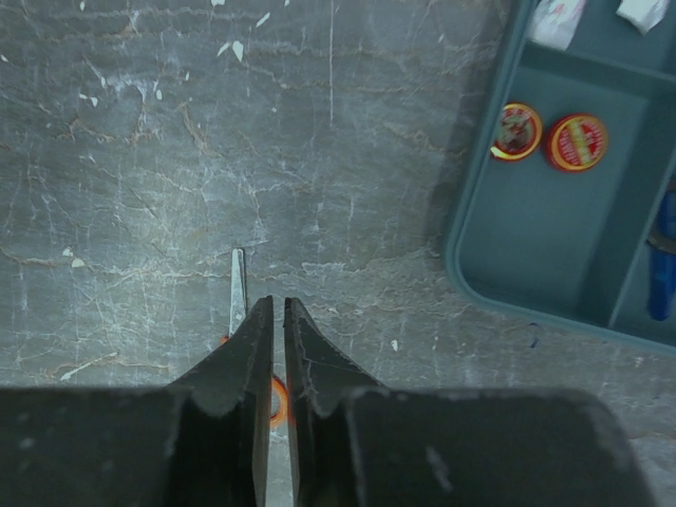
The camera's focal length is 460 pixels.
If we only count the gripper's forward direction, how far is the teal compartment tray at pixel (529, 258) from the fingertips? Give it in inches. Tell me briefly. 2 in along the approach axis.
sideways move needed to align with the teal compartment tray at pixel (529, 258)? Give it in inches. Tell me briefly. 5 in to the right or so.
